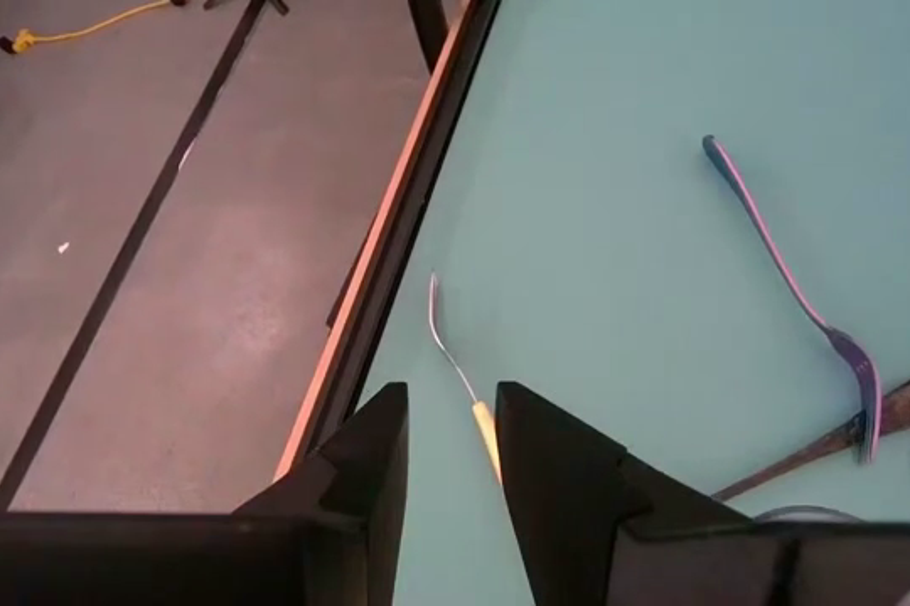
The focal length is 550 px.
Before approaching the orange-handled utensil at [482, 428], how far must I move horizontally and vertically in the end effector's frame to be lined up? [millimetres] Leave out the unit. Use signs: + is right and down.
(+37, +115)
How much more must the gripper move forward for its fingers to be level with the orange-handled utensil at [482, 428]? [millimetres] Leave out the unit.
173
